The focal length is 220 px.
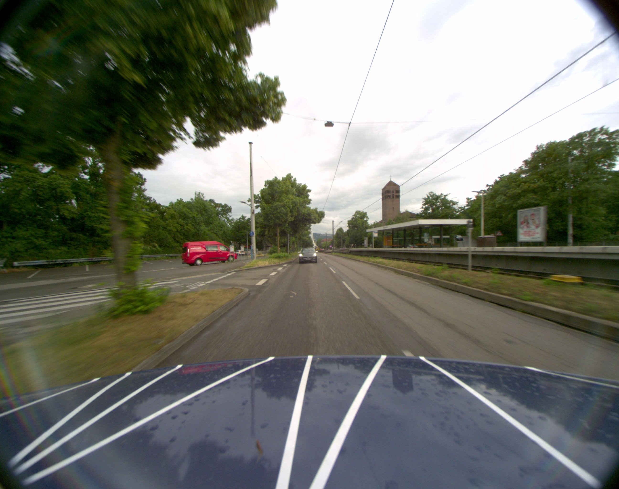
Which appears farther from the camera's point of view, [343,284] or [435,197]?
[435,197]

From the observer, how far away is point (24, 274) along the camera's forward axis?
15.2 meters

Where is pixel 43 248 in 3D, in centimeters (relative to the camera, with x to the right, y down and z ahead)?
(-2323, 10, 1891)

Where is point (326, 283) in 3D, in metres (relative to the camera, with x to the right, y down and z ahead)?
(0.68, 1.58, 9.47)

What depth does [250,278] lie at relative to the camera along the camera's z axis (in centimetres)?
1169

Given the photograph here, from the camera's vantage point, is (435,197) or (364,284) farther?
(435,197)

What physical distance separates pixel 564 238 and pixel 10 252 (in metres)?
57.5

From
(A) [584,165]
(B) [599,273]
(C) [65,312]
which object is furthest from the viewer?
(A) [584,165]

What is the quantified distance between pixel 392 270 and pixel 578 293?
7.45m

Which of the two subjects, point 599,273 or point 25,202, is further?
point 25,202

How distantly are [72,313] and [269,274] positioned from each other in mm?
8092

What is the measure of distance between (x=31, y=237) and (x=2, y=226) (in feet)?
6.44

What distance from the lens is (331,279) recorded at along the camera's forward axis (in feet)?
34.0

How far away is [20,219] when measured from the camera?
17.4 m

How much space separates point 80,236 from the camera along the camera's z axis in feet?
69.0

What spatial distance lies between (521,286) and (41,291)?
18.8 metres

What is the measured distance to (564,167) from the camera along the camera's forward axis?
25.2m

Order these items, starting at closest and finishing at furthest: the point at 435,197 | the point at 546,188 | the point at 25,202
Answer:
1. the point at 25,202
2. the point at 546,188
3. the point at 435,197

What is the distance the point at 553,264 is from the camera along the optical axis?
918cm

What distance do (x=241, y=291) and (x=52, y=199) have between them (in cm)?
2089

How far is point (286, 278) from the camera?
11.3 m

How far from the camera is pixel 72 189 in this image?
20417 millimetres

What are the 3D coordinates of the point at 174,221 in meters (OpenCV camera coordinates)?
(-23.30, -4.26, 37.08)
